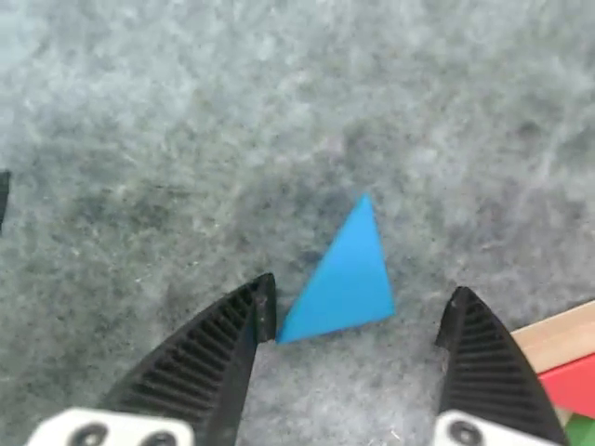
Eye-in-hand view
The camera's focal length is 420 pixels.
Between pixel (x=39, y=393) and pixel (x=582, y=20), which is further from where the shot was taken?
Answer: Pixel (x=39, y=393)
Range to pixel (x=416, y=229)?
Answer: 127 mm
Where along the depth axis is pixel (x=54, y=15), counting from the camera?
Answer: 118 mm
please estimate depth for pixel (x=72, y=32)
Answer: 119 mm
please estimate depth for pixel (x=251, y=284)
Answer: 123 mm
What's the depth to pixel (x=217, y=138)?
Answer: 123 mm
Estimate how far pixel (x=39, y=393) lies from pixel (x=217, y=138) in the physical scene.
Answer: 106 mm
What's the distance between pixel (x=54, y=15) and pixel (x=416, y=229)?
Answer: 120 mm
